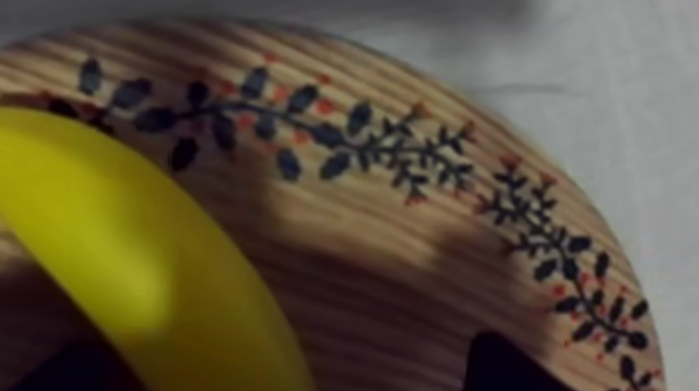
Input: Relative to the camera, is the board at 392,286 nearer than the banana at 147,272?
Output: No.
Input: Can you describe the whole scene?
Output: A smooth, curved yellow object that looks like a banana is over a round wooden board with striped grain. The board has a painted border of dark leaves and red berries, and it sits on a pale surface. Dark shapes, probably gripper fingers, show at the bottom edge, and the picture is rather blurry.
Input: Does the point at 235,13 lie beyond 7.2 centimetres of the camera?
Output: Yes.
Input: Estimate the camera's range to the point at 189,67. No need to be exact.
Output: 12 centimetres.
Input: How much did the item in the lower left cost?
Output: The photo can't tell me its price.
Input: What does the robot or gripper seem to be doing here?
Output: Picking up or placing a yellow, banana-like object
